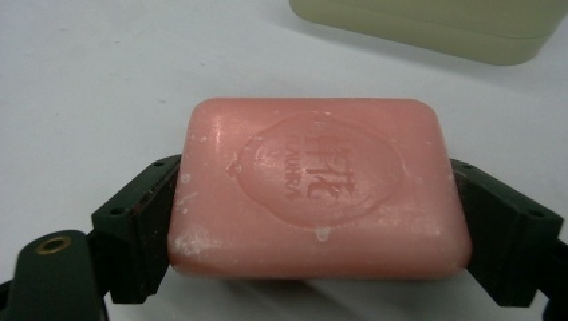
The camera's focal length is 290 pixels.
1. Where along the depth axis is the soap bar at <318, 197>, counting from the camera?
7.1 centimeters
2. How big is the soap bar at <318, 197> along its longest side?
7.1 centimeters
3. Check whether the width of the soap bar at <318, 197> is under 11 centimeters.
yes
